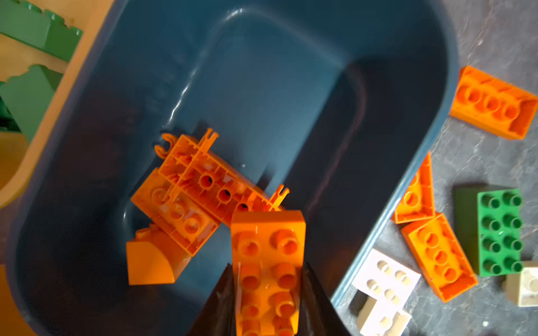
Compared with the fingertips, the green lego at pixel (x=486, y=205) sits off to the side by seventeen centimetres right.
In the left-right direction, the small orange plastic studded brick at pixel (x=428, y=235) is displaced from the claw by fourteen centimetres right.
